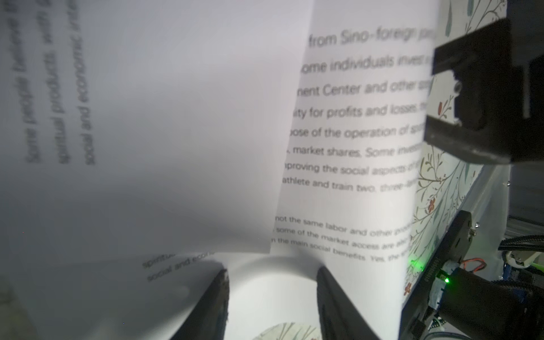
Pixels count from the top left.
How far does the page near x=148, y=96 sit to either side of the jaws?
Left: 4.0 centimetres

Which direction along the image's vertical axis must the gripper shift to point at the page near x=148, y=96?
Up

In the approach direction, what's the distance between the fingertips and the page near x=148, y=96?
0.5 centimetres

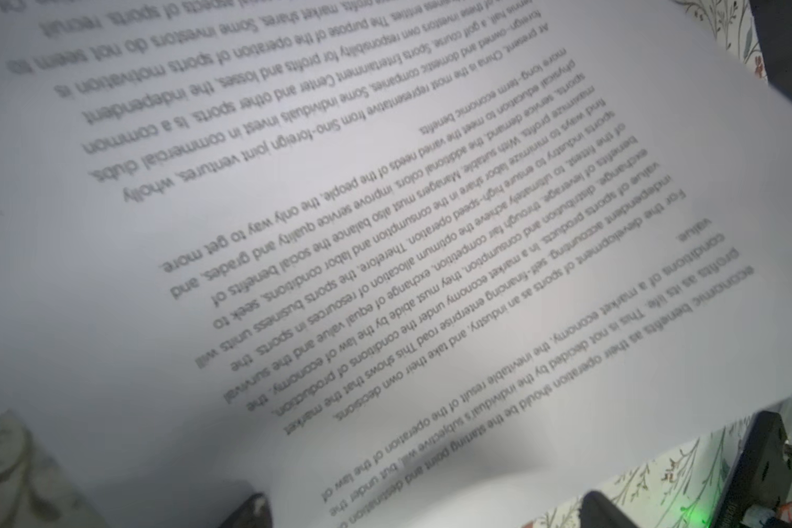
How far does the paper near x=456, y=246 sit to either side of the jaws?
Right: 1.2 centimetres

Which direction along the image's vertical axis must the gripper shift to point at the paper?
Up

In the approach direction, what's the distance between the fingertips and the paper?
5.1 centimetres

